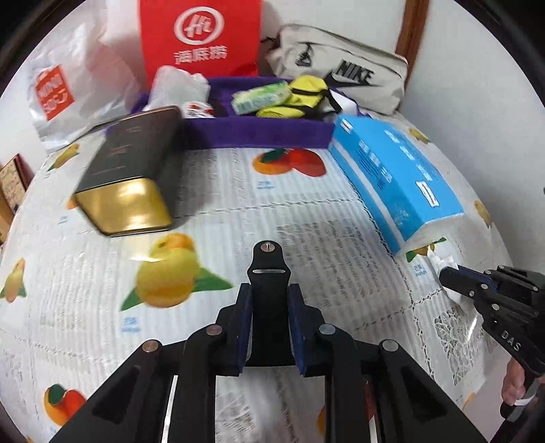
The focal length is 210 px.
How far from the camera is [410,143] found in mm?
185

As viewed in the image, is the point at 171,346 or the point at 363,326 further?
the point at 363,326

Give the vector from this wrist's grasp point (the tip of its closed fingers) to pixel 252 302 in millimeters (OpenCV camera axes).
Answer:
(-9, 2, -17)

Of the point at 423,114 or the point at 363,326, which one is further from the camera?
the point at 423,114

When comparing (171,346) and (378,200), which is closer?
(171,346)

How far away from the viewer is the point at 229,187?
19.7cm

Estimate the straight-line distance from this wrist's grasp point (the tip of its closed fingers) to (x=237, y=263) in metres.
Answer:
0.036

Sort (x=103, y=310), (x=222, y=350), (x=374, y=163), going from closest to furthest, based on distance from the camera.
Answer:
(x=222, y=350) → (x=103, y=310) → (x=374, y=163)

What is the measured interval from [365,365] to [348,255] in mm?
110

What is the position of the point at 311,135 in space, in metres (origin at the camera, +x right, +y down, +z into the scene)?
(0.051, -0.123, 0.230)

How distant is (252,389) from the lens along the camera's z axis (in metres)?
0.105

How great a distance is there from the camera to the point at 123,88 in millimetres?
245

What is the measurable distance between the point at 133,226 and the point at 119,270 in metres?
0.039

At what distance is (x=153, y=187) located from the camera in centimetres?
12.2

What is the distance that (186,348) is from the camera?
6.6 centimetres

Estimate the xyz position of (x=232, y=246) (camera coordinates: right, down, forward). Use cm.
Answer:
(-2.8, 0.8, 16.1)

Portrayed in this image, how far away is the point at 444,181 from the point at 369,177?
0.290ft

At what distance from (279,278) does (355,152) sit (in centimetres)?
15.5

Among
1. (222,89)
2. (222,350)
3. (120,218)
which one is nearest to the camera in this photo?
(222,350)

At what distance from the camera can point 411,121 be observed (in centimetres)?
50.6

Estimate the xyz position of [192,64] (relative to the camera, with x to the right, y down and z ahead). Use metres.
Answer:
(-0.144, -0.326, 0.276)

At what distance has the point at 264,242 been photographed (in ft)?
0.492

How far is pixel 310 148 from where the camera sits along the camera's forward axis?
0.245 m

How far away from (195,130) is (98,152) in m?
0.113

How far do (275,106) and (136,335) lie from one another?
0.978ft

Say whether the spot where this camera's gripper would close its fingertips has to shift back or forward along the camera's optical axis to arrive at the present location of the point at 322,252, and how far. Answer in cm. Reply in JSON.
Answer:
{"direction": "forward", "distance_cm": 3.5}

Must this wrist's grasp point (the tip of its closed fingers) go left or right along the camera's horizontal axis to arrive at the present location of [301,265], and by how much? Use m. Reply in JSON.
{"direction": "right", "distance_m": 0.025}
